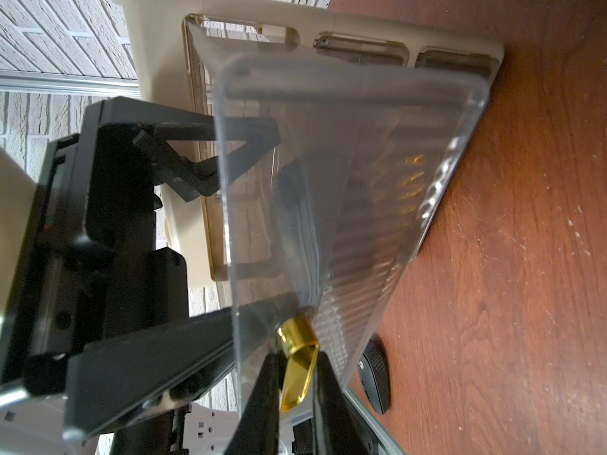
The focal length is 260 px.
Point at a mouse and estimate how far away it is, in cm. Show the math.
Location: (373, 368)
Endpoints: (360, 378), (389, 372)
Size in the image = sqrt((389 - 360)^2 + (378 - 372)^2) = 30 px
Actual size ≈ 4.5 cm
Distance from the camera = focal length * actual size / size in the image = 260 * 4.5 / 30 = 39.0 cm
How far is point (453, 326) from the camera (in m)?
0.249
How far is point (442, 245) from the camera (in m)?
0.256
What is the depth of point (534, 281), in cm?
18.0
